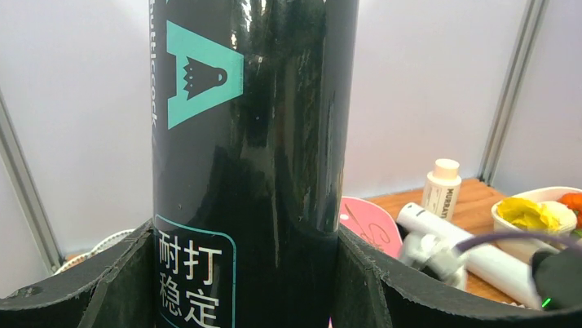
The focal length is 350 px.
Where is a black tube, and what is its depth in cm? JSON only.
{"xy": [253, 40], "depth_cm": 8.3}
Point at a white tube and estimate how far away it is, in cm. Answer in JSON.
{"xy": [492, 264], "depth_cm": 63.6}
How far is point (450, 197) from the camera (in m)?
0.769
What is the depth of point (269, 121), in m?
0.087
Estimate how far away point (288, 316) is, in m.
0.099
